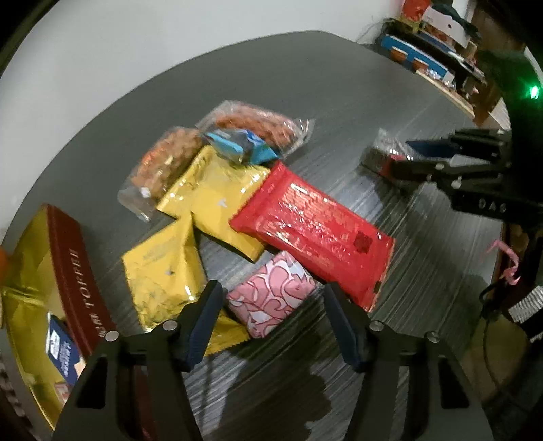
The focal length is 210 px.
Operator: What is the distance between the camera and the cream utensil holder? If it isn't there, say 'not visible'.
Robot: not visible
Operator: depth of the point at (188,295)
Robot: The point at (188,295) appears at a camera distance of 0.111 m.
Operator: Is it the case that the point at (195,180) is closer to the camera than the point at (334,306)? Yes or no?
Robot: No
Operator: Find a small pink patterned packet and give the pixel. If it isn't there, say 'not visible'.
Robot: (272,299)
